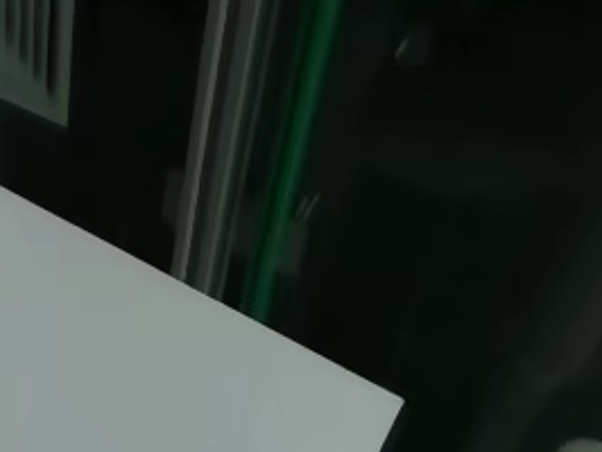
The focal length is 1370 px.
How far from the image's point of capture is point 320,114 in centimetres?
293.1

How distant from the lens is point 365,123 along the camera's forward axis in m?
2.91

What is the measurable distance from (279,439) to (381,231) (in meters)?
2.10

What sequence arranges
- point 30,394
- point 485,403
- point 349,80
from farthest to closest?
1. point 485,403
2. point 349,80
3. point 30,394

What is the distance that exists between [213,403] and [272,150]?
1840 millimetres

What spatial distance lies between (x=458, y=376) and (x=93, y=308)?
2.42m

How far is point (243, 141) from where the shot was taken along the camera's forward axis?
2816mm

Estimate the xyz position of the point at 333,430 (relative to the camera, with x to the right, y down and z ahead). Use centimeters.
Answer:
(2.7, 16.2, 108.8)

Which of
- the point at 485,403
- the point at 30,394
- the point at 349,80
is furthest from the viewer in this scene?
the point at 485,403

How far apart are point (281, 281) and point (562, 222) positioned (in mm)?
790

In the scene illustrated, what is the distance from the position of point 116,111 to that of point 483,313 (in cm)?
97.7

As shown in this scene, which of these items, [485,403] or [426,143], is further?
[485,403]

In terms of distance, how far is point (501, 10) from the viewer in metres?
2.56

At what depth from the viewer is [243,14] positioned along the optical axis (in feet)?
8.32

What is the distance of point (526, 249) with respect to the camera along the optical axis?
3.00 metres

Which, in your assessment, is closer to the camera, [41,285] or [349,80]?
[41,285]

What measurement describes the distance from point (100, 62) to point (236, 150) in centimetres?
53.6

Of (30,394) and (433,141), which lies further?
(433,141)

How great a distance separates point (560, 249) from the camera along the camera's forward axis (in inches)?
116.25

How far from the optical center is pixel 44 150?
3493mm

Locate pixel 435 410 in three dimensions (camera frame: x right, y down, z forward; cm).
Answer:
(35.0, 48.0, 359.3)

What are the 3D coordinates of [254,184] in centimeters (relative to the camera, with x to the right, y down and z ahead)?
(-10.0, -9.1, 300.3)

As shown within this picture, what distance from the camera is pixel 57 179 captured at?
3542 mm
